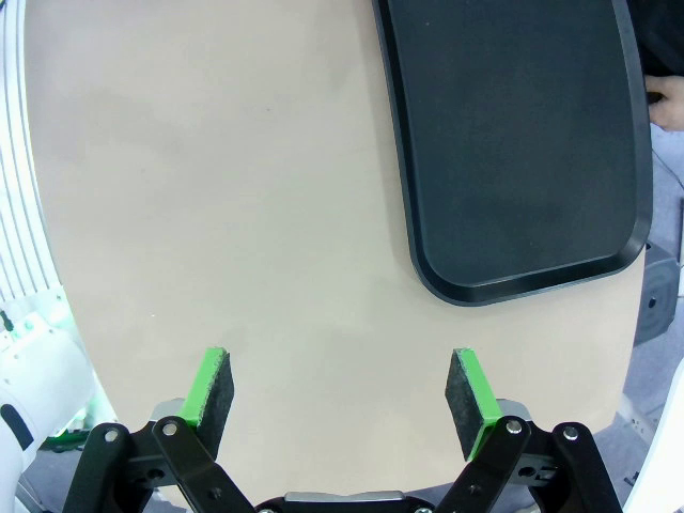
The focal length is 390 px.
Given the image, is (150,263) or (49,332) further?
(49,332)

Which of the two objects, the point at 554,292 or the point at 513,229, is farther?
the point at 554,292

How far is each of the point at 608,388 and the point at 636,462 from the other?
2314 millimetres

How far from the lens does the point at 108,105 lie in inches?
10.41

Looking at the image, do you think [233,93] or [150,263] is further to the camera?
[150,263]

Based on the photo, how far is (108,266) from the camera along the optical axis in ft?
0.999

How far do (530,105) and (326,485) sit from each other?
1.440 feet

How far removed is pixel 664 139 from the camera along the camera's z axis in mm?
1156

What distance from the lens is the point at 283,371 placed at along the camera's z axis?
1.123 feet

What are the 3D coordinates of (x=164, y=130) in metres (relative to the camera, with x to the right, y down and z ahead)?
(-0.145, -0.109, 0.275)

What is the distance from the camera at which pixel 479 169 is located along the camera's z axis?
29.6 cm

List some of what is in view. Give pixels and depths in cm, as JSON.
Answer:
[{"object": "tray", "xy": [514, 138], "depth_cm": 29.0}]

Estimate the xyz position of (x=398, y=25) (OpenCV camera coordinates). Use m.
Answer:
(0.043, -0.188, 0.259)

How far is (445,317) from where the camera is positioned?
1.104 ft

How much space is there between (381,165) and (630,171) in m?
0.257

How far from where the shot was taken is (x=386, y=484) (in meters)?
0.396

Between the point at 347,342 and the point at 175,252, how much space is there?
0.168 m

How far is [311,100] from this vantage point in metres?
0.277
